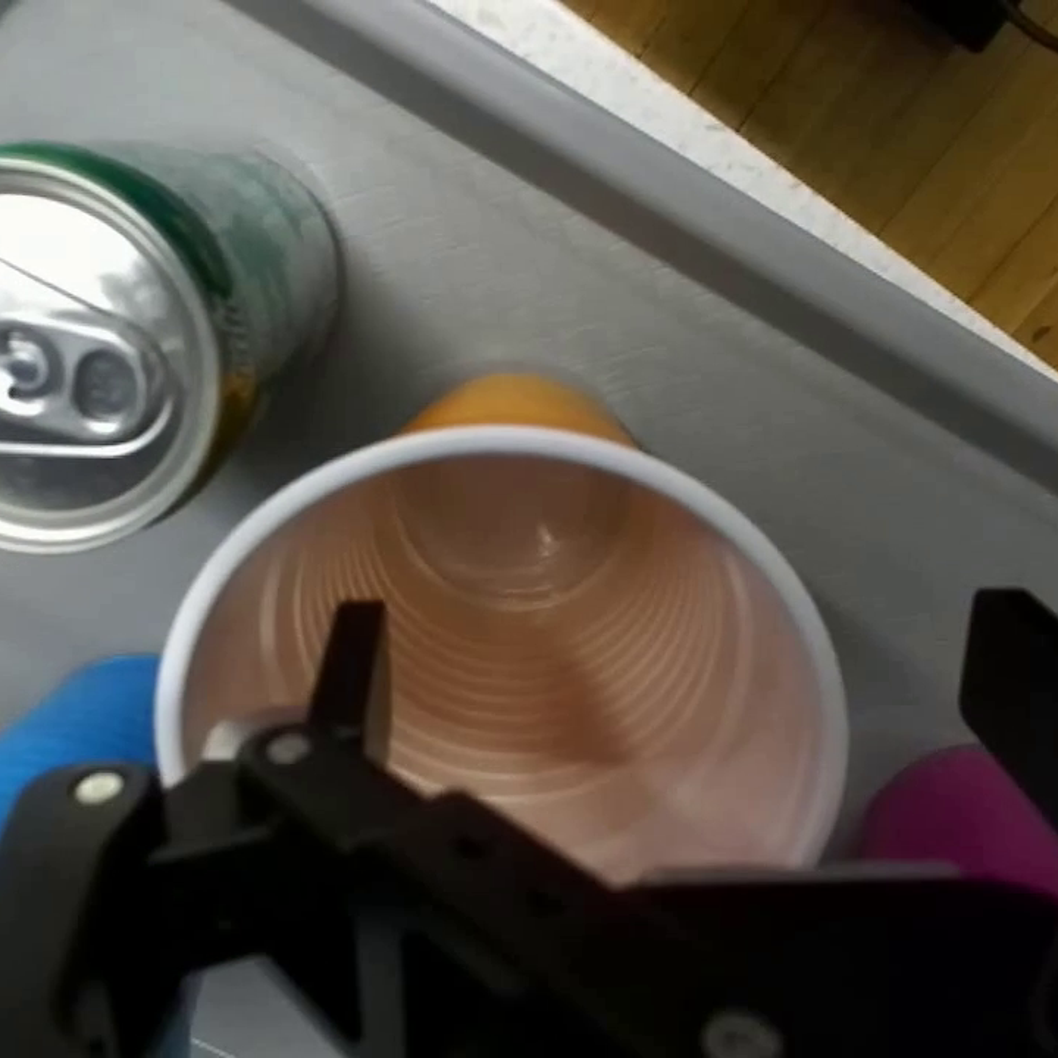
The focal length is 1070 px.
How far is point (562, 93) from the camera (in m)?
0.212
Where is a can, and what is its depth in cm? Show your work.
Position in the image: (84, 288)
Edge pixels: (80, 146), (80, 548)
Size in the image = 548 - 146 = 402 px
Real size ≈ 5.5 cm
Distance = focal length × real size / size in the image = 1070 × 5.5 / 402 = 14.6 cm
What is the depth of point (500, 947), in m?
0.080
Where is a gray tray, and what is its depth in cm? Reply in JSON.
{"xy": [547, 247], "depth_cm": 23.7}
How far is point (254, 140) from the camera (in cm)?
23.2
